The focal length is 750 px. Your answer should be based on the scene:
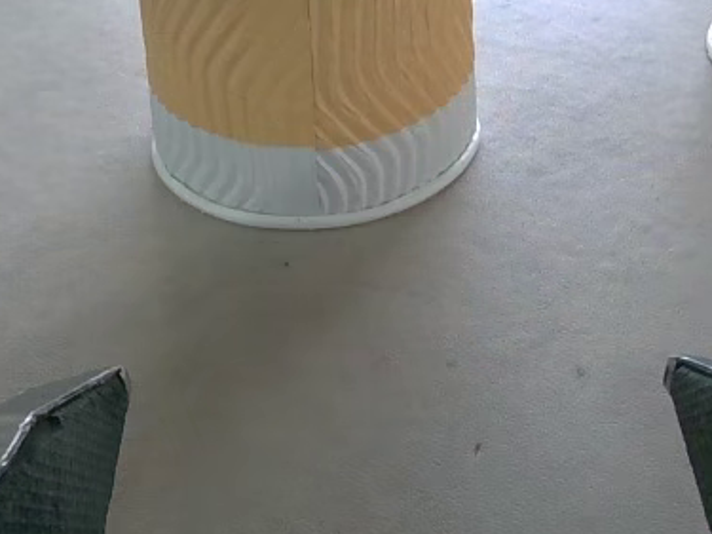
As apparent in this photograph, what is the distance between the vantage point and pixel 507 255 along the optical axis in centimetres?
15.8

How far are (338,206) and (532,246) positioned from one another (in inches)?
1.64

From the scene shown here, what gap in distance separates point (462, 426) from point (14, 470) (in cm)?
7.9

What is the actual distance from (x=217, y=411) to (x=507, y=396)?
51 millimetres

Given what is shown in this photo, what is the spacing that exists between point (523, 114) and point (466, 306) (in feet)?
0.226

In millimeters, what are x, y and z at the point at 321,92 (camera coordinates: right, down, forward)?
(-7, -34, 147)

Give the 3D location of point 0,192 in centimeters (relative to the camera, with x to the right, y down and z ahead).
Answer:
(-8.3, -1.7, 17.3)

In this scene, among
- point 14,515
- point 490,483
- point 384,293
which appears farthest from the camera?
point 384,293

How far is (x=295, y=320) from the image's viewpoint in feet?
0.477

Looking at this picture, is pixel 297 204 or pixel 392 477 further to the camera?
pixel 297 204

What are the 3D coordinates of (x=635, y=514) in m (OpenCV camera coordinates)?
(0.043, 0.038, 0.116)

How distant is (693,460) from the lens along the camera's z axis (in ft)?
0.314

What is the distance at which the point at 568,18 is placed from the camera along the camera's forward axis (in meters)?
0.229

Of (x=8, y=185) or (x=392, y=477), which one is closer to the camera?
(x=392, y=477)

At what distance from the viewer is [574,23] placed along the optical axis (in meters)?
0.227

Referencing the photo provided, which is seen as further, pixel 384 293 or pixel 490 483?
pixel 384 293

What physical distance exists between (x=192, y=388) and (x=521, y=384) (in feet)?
0.193

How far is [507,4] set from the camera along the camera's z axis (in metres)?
0.234

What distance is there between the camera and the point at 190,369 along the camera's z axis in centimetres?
13.7

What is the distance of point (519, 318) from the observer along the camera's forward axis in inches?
5.72

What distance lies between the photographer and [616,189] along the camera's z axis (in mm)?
173

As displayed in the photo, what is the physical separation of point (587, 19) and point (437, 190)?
0.094m

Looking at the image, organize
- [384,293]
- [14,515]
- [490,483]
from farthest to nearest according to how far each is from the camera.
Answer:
1. [384,293]
2. [490,483]
3. [14,515]
